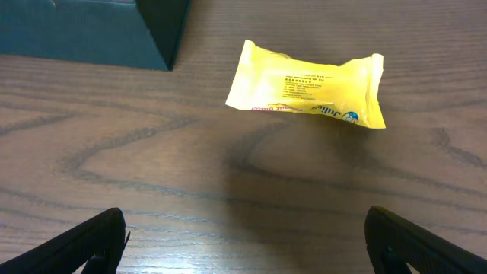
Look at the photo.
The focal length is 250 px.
Question: alignment move for the yellow packet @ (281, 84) (meters)? Reply in plain English.
Answer: Move 0.033 metres to the right and 0.026 metres up.

Question: What advance is still needed to bring the fingertips level with the yellow packet (meters)? Reply in plain English.
Answer: 0.131 metres ahead.

